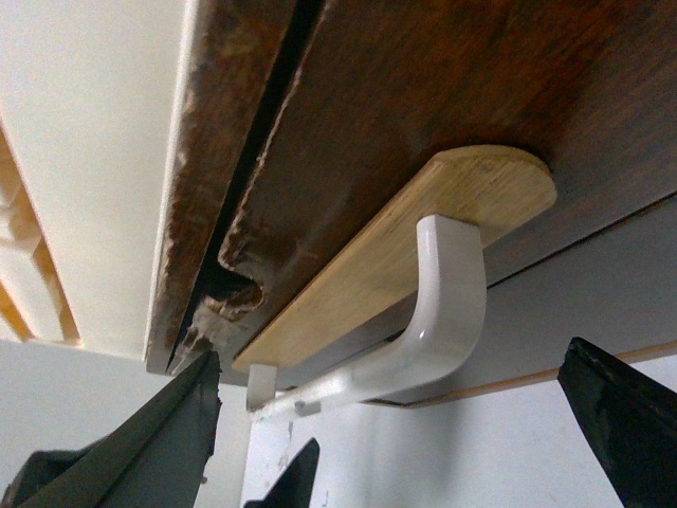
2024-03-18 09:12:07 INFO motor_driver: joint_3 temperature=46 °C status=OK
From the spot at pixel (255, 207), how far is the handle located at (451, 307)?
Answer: 4.7 centimeters
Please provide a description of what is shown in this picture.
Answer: A white handle on a light wooden backing plate is mounted on a worn, dark brown wooden surface, with dark gripper fingers visible at the lower edge of the view.
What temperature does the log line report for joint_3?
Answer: 46 °C
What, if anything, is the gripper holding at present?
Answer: Nothing.
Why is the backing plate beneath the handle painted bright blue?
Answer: The backing plate is not blue; it is a light wood colour.
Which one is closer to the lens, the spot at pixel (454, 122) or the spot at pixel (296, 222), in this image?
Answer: The spot at pixel (454, 122)
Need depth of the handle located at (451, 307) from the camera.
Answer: 8.1 centimeters
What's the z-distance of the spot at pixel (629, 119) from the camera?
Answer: 6.8 centimeters
